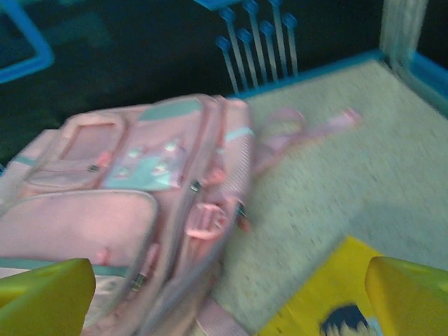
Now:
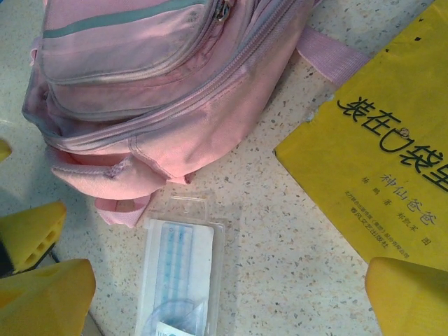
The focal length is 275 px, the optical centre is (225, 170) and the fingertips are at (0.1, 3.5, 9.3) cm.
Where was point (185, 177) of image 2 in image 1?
out of view
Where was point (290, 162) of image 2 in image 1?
out of view
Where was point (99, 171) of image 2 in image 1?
out of view
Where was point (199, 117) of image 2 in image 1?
out of view
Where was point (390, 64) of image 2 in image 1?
out of view
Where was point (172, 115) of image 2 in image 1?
out of view
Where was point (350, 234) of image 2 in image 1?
out of view
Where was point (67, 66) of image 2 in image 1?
out of view
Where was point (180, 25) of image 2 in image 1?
[100, 290]
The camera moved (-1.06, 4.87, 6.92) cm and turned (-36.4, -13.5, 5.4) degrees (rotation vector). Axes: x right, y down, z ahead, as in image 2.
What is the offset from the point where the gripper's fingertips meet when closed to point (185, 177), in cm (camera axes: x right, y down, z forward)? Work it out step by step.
In image 1: out of view, so can't triangulate
Depth by eye ≈ 23.5 cm
Right of the camera = (x − centre x) × depth ÷ focal length = (185 − 225) × 23.5 ÷ 275 = -3.4 cm
Down from the camera = (y − centre y) × depth ÷ focal length = (177 − 170) × 23.5 ÷ 275 = 0.6 cm
Offset = (right, down, depth) − fingertips = (-3.4, 0.6, 23.5) − (0.1, 3.5, 9.3) = (-3.5, -2.9, 14.2) cm
Between the fingers? no
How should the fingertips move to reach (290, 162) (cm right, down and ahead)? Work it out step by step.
In image 1: out of view, so can't triangulate
Depth by eye ≈ 18.7 cm
Right of the camera = (x − centre x) × depth ÷ focal length = (290 − 225) × 18.7 ÷ 275 = 4.4 cm
Down from the camera = (y − centre y) × depth ÷ focal length = (162 − 170) × 18.7 ÷ 275 = -0.5 cm
Offset = (right, down, depth) − fingertips = (4.4, -0.5, 18.7) − (0.1, 3.5, 9.3) = (4.3, -4.0, 9.4) cm
Between the fingers? no
